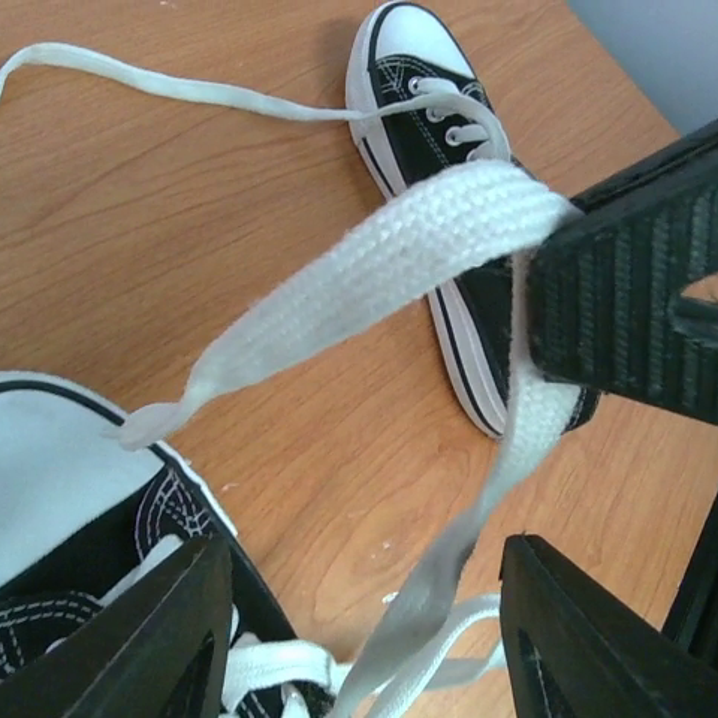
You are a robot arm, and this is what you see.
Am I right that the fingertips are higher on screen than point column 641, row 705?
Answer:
Yes.
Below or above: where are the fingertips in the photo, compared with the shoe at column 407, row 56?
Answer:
The fingertips appear below the shoe at column 407, row 56 in the photo.
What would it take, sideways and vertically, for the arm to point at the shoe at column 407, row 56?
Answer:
0.8 in to the right and 3.5 in up in the gripper frame.
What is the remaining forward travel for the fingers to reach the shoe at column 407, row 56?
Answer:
Around 10.5 in to go.
